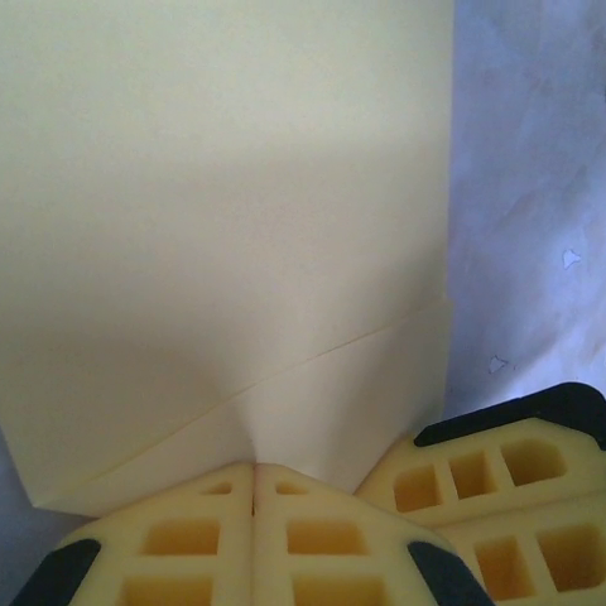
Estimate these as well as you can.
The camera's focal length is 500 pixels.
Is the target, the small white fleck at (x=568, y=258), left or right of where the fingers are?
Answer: right
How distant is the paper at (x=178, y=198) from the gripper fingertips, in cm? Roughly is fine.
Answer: 6 centimeters
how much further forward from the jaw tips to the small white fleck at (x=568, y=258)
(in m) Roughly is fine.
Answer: 0.09 meters
